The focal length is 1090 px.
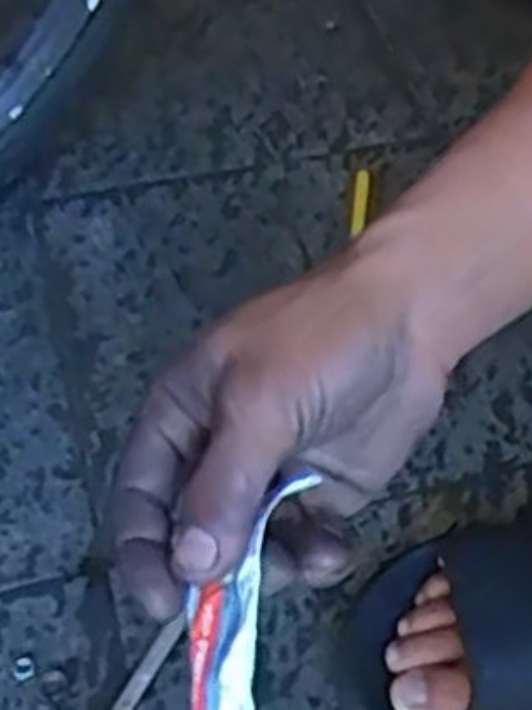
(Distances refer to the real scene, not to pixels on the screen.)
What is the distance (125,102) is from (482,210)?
49.4 centimetres

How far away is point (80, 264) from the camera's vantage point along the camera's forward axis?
2.367ft

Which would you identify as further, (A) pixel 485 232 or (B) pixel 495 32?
(B) pixel 495 32

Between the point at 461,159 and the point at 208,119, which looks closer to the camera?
the point at 461,159

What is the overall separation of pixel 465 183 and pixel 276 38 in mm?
523

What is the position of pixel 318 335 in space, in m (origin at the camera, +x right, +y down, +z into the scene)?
(0.017, -0.006, 0.347)

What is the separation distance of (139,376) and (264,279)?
0.11 m

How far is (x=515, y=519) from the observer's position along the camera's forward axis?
59.7cm

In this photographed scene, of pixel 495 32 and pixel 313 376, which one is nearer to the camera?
pixel 313 376

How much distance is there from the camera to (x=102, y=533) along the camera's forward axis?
0.59 meters

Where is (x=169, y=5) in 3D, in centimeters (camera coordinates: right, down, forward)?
(-7.2, -26.6, 86.0)

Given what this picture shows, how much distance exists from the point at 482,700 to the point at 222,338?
0.24 meters

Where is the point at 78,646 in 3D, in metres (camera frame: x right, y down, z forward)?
(-0.094, 0.147, 0.554)

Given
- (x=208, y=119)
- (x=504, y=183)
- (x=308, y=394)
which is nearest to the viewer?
(x=308, y=394)

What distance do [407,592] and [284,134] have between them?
0.38 m

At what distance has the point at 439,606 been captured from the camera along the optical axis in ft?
1.76

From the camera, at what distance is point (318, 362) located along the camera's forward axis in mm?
343

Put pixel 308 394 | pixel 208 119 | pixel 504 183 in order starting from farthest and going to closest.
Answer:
pixel 208 119 → pixel 504 183 → pixel 308 394

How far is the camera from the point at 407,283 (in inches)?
14.11

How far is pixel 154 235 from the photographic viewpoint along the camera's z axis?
73.3 cm

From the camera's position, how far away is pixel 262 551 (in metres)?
0.34

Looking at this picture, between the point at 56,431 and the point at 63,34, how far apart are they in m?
0.25

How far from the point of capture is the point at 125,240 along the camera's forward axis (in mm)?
731
